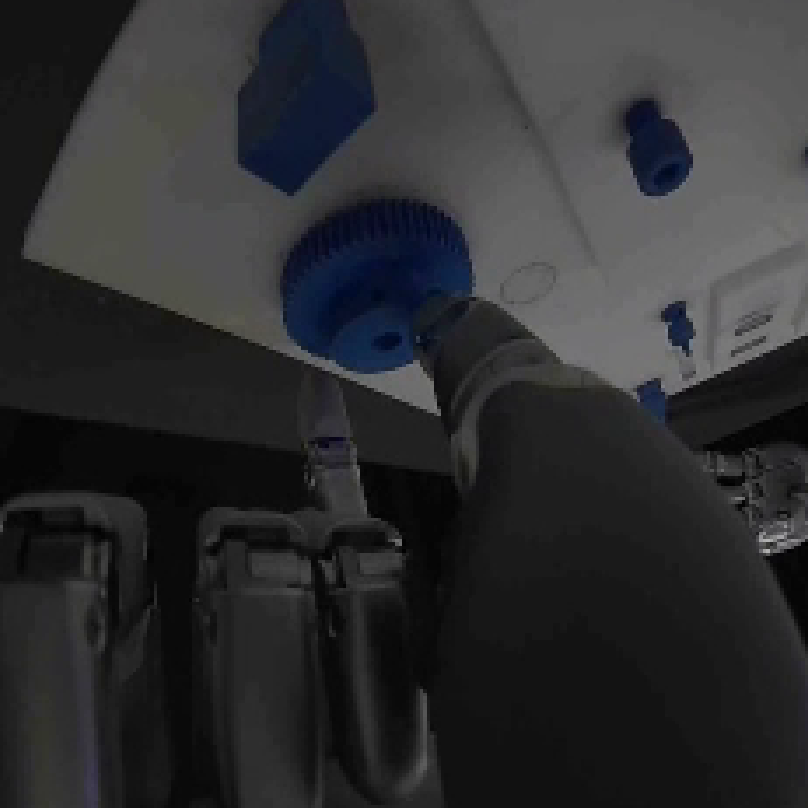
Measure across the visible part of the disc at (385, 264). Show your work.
Real span ≈ 5.1 cm
Edge pixels: (311, 351), (434, 207)
Apparent span = √((434 − 311)² + (351 − 207)²) = 189 px
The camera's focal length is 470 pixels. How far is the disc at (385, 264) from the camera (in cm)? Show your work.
Depth = focal length × real span ÷ apparent span = 470 × 5.1 ÷ 189 = 12.7 cm
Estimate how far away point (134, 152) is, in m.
0.08
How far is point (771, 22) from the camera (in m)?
0.07
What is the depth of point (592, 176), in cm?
10.5
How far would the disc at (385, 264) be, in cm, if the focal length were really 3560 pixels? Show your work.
Depth = focal length × real span ÷ apparent span = 3560 × 5.1 ÷ 189 = 96.1 cm
